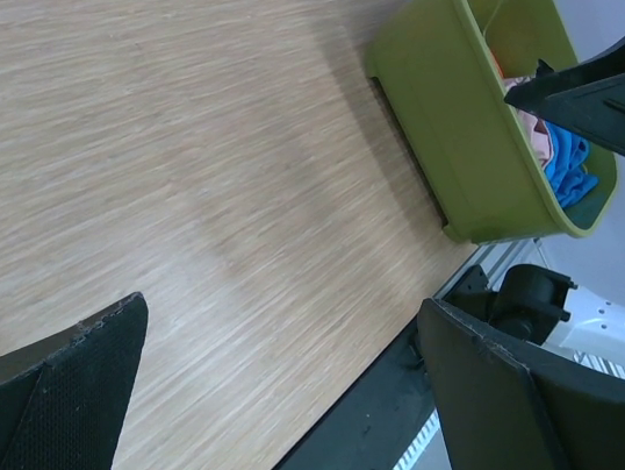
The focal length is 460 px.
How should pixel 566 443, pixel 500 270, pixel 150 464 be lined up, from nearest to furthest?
pixel 566 443 → pixel 150 464 → pixel 500 270

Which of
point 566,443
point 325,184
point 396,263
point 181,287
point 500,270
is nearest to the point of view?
point 566,443

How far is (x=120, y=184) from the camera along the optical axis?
15.58 inches

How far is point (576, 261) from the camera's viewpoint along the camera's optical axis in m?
0.82

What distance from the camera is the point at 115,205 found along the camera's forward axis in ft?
1.28

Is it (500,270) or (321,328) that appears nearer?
(321,328)

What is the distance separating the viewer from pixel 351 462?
1.578ft

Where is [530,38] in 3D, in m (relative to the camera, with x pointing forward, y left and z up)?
(0.708, -0.331, 0.298)

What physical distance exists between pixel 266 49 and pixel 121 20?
0.549 feet

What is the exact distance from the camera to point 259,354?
445mm

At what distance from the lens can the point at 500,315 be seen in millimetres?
539

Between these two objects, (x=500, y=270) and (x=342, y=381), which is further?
(x=500, y=270)

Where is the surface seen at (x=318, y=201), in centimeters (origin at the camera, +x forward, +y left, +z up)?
(53.6, -0.7, 3.8)

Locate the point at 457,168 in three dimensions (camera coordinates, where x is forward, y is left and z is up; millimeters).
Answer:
(605, -189, 87)

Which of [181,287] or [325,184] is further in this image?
[325,184]

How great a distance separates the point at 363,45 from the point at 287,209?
296mm

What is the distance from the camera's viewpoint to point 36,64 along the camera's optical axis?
0.37 metres

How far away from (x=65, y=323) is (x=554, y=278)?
1.675 ft

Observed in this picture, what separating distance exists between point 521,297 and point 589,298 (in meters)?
0.07

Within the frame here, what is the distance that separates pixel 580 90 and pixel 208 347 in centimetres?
34.8

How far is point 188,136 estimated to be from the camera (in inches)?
17.67

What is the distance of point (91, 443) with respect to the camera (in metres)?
0.10

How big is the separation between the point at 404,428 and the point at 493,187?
0.31 meters
